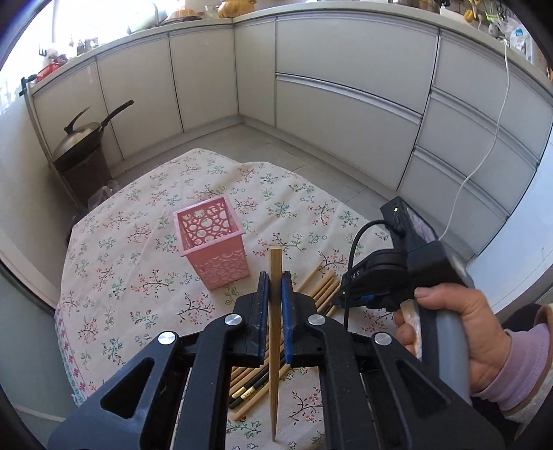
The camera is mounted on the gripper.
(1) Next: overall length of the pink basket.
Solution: about 11.8 centimetres
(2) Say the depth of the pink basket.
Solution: about 29.7 centimetres
